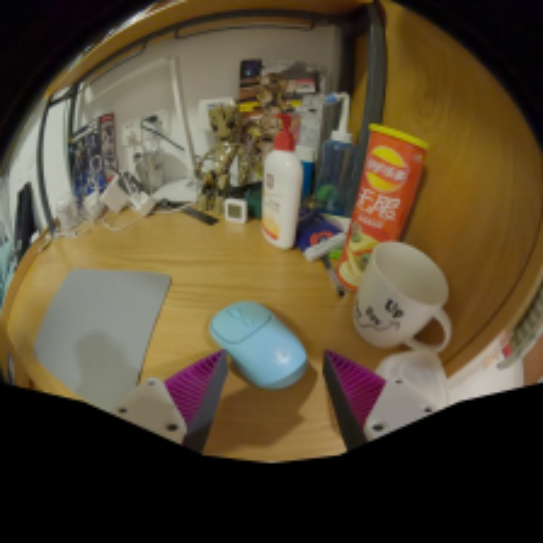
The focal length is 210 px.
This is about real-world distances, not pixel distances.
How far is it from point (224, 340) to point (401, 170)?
0.775 feet

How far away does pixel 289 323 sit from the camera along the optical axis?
236 millimetres

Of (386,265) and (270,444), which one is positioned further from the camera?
(386,265)

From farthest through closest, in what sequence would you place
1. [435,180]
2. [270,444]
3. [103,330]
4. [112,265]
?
[112,265], [103,330], [435,180], [270,444]

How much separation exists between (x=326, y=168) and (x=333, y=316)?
0.900 ft

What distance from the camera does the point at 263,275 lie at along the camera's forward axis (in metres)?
0.293

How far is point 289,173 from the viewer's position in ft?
0.830

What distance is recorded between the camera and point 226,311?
215 millimetres

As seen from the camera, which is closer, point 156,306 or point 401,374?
point 401,374

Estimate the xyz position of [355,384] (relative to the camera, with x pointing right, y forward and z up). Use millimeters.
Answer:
(48, 103, -65)

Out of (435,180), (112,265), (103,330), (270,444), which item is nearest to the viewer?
(270,444)

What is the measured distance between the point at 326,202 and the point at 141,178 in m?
0.461

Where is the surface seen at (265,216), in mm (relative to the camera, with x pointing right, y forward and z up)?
(-10, 328, 85)

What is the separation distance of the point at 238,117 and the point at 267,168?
21.2cm

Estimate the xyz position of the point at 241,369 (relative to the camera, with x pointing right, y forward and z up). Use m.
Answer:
(-0.029, 0.181, -0.092)

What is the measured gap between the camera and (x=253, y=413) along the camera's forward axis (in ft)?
0.520

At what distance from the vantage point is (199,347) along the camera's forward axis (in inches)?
8.06

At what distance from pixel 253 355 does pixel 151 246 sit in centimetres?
27.7

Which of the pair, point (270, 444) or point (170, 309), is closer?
point (270, 444)

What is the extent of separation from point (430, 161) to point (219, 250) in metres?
0.332

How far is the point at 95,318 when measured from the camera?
0.207 meters

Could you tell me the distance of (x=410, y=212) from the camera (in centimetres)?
23.6

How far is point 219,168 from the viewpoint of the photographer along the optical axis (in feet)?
1.313
